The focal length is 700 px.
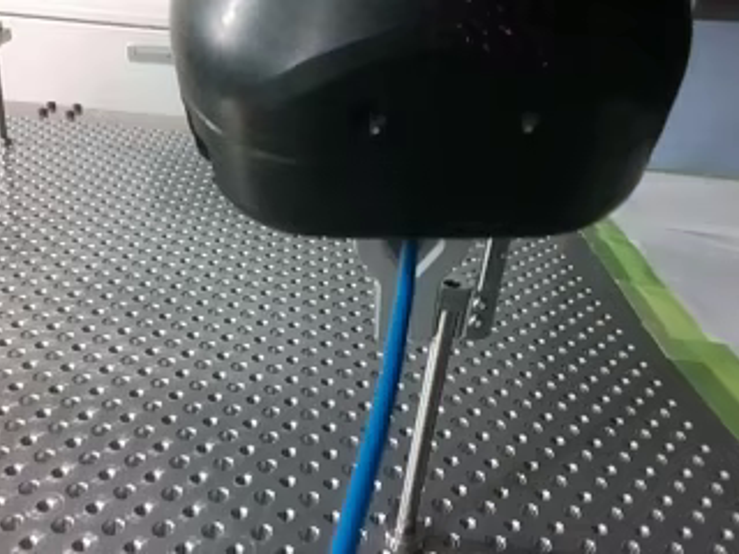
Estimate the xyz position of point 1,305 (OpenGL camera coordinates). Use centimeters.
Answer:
(-22.4, -1.8, -42.1)

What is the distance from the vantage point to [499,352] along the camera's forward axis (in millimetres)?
441

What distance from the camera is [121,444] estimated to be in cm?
32.7

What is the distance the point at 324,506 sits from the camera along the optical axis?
1.003ft

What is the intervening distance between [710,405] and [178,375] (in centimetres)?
30.8

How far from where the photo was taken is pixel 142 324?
16.69 inches

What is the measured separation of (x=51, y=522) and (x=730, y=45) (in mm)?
1262

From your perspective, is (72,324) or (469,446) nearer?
(469,446)

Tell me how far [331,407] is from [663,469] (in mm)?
172

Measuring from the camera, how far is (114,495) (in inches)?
11.68

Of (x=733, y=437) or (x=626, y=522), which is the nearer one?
(x=626, y=522)

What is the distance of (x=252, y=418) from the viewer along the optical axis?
1.162 feet

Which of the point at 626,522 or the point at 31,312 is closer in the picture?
the point at 626,522

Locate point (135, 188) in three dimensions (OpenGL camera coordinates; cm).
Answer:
(-20.8, 7.9, -62.0)

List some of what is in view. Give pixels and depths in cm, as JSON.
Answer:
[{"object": "upright post", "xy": [421, 439], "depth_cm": 26.8}]

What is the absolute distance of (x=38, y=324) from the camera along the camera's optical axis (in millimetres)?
407

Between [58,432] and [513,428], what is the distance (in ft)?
0.752

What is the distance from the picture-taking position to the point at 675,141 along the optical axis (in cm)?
100.0
